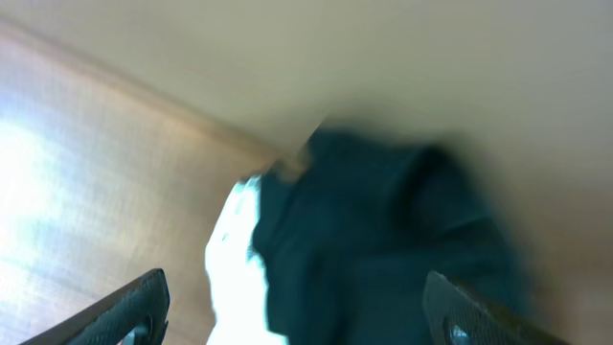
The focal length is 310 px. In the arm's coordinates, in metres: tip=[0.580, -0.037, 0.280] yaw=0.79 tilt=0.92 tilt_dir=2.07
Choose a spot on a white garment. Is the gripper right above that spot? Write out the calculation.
White garment: at (235, 267)
Spot straight below the gripper: (220, 305)
Error right in the picture: about 0.007 m
Error up in the picture: about 0.030 m
Picture right, in the arm's axes = (cos(yaw), sin(yaw)) = (cos(0.79), sin(0.79)) = (0.704, 0.710)
Picture up, in the arm's axes = (-sin(yaw), cos(yaw)) = (-0.710, 0.704)
Move = error right * picture right + error up * picture up = 0.007 * (0.704, 0.710) + 0.030 * (-0.710, 0.704) = (-0.016, 0.026) m
New position = tip + move = (0.580, -0.037) + (-0.016, 0.026) = (0.564, -0.011) m
Length of the move = sqrt((-0.016)^2 + 0.026^2) = 0.031 m
Lined up (within 0.02 m)? 0.031 >= 0.02, so no
